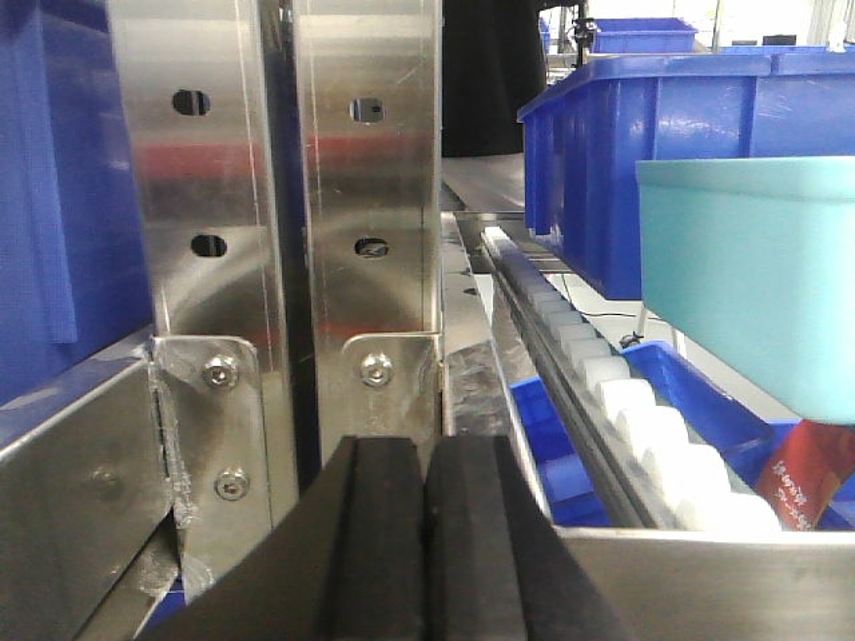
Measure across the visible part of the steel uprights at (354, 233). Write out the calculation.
Actual span ≈ 5.4 cm
Endpoints: (307, 234), (438, 233)
Span in pixels = sqrt((438 - 307)^2 + (234 - 233)^2) = 131 px
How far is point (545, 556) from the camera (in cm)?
8.2
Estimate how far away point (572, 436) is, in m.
0.33
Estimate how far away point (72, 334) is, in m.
0.30
